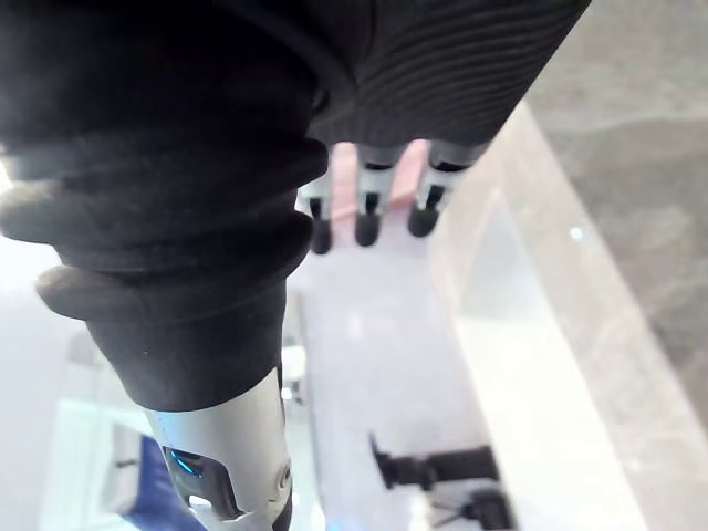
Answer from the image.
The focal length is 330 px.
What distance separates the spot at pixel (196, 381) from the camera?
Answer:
7.2 cm.
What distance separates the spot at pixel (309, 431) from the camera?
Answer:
65.2 cm.
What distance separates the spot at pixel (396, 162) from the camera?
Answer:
12.7 cm.
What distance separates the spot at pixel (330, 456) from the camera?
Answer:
62.5 cm.
